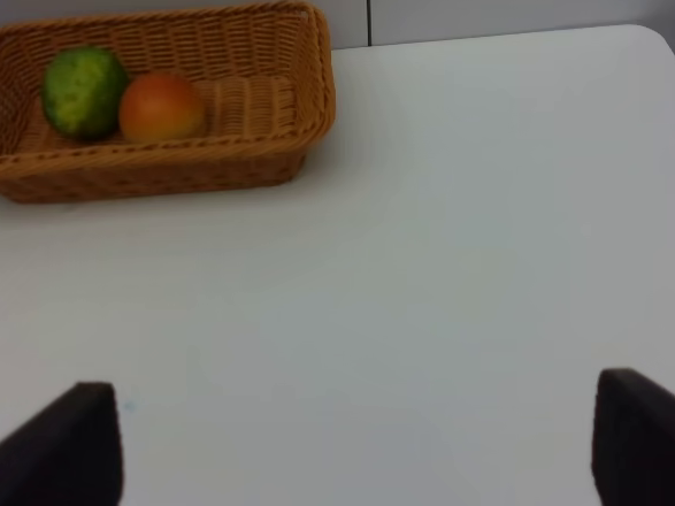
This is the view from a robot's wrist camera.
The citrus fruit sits 448 millimetres from the gripper's fingertips.
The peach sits 422 millimetres from the gripper's fingertips.
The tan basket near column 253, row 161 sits 381 millimetres from the gripper's fingertips.
